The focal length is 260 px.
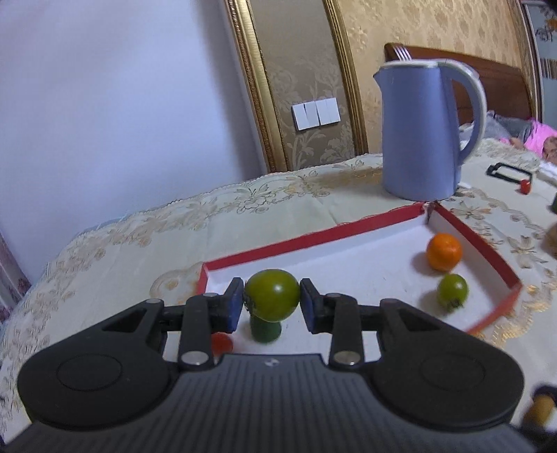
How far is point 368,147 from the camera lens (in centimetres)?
98.7

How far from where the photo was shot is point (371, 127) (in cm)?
96.8

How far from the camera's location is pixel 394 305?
86mm

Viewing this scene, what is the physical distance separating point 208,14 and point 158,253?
82.0 centimetres

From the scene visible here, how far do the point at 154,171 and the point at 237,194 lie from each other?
0.446 metres

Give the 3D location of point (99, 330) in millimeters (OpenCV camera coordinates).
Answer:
(-56, 36, 65)

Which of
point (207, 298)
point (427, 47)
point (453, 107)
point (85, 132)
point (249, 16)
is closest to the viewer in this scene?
point (207, 298)

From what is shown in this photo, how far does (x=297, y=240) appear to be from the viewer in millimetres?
315

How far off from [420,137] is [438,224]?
0.464 ft

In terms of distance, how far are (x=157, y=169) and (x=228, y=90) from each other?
0.373 meters

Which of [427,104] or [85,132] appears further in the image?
[85,132]

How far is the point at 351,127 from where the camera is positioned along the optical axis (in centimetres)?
90.8

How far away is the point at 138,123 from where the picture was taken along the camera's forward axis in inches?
30.17

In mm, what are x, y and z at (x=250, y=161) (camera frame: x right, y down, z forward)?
(-79, -219, 941)

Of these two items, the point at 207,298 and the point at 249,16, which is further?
the point at 249,16

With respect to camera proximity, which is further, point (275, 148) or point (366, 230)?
point (275, 148)

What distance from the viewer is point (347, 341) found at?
0.223 ft

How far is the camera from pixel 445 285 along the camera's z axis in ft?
0.648

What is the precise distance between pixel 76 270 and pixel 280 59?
2.777 feet

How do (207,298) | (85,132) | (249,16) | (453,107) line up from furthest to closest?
(85,132) → (249,16) → (453,107) → (207,298)

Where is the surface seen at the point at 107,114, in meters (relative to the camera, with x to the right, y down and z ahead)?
(-0.573, -0.367, 0.716)

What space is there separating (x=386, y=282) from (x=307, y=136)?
0.715m

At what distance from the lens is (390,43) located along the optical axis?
83.5 centimetres
